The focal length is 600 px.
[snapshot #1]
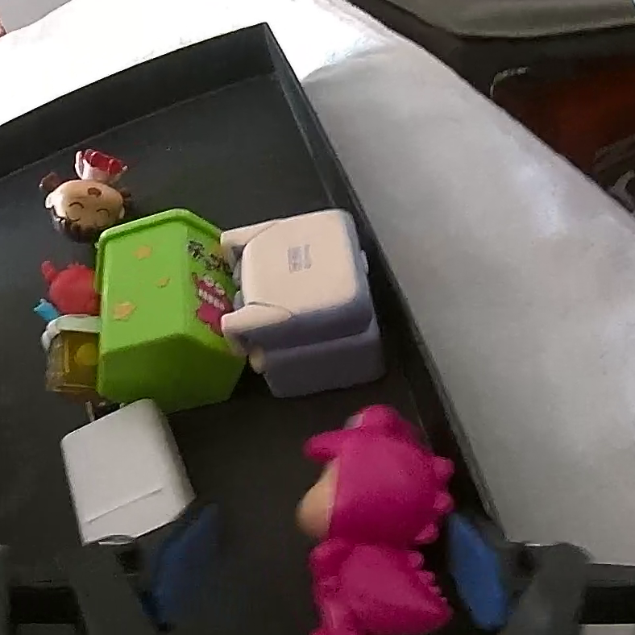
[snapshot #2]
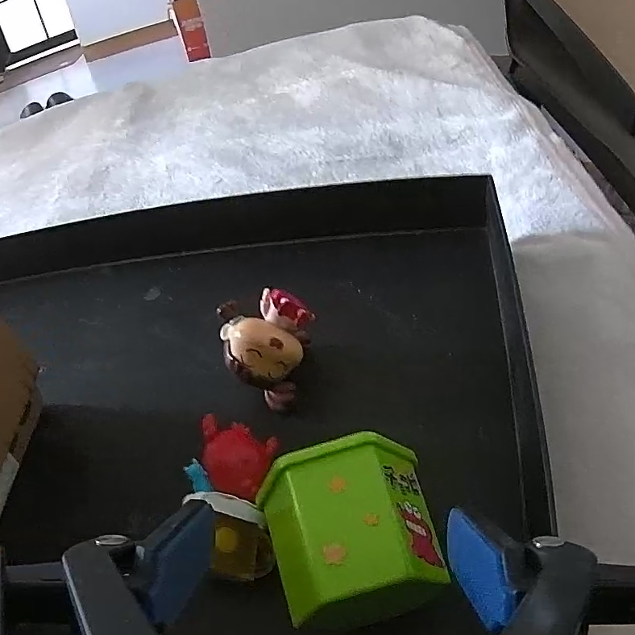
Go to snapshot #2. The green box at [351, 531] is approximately 4.8 cm in width.
